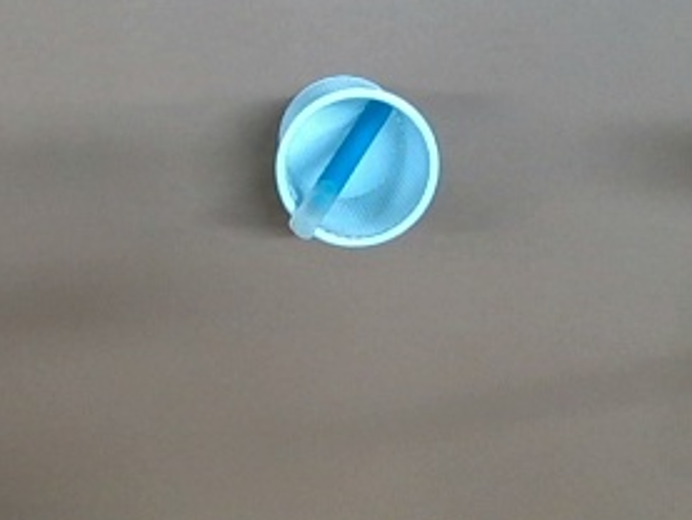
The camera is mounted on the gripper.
Prompt: camera to the blue cup at x=400, y=193 distance pls
Answer in a sentence.
Response: The blue cup at x=400, y=193 lies at roughly 59 cm from the camera.

Prompt: Tell me the distance from the viewpoint to the surface at x=18, y=281. Answer in a sentence.
Response: The estimated depth of the surface at x=18, y=281 from the camera is 64 cm.

Prompt: Give me the direct distance from the surface at x=485, y=218 to the blue cup at x=400, y=193. Answer in a sentence.
Response: A string stretched from the surface at x=485, y=218 to the blue cup at x=400, y=193 would measure 9 cm.

Prompt: What's the depth of the surface at x=623, y=206 in this frame? Tell me briefly.
Response: The surface at x=623, y=206 sits 67 cm from the camera.

Prompt: Tell me the distance from the viewpoint to the surface at x=283, y=278. Answer in a sentence.
Response: As far as I can tell, the surface at x=283, y=278 is 66 cm from the camera.

Prompt: How far is the surface at x=43, y=231 from where the picture was taken? Answer in a sentence.
Response: The camera is separated from the surface at x=43, y=231 by 63 cm.

